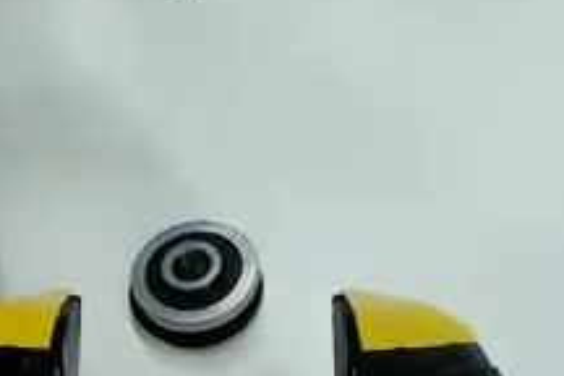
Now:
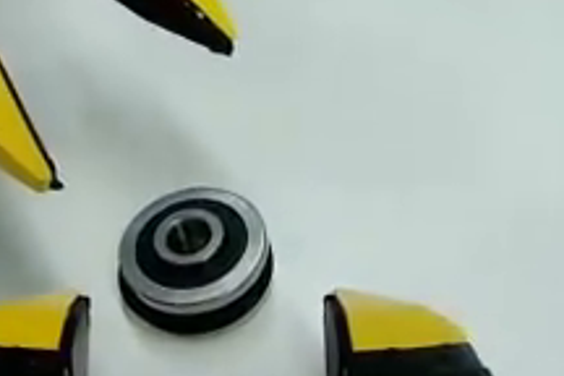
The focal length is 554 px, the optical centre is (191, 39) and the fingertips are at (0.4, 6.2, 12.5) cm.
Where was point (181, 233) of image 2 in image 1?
[185, 262]
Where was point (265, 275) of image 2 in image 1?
[256, 298]
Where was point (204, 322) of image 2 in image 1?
[204, 338]
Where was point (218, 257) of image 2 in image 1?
[216, 283]
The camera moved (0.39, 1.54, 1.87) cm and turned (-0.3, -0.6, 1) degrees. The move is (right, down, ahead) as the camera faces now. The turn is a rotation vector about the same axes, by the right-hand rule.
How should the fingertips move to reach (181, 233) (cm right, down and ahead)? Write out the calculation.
Same point in image 1: (185, 262)
Lens distortion: too large to triangulate
Depth ≈ 14.3 cm
Right of the camera ≈ -0.3 cm
Down from the camera ≈ 5.2 cm
From the fingertips = (right, down, depth) − fingertips = (-0.3, 5.2, 14.3) − (0.4, 6.2, 12.5) = (-0.7, -1.0, 1.8) cm
Would the fingertips close on that exact spot? no
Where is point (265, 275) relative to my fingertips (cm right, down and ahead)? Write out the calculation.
Same point in image 1: (256, 298)
Lens distortion: too large to triangulate
Depth ≈ 13.6 cm
Right of the camera ≈ 1.9 cm
Down from the camera ≈ 6.2 cm
From the fingertips = (right, down, depth) − fingertips = (1.9, 6.2, 13.6) − (0.4, 6.2, 12.5) = (1.5, 0.0, 1.1) cm
Would the fingertips close on that exact spot? maybe
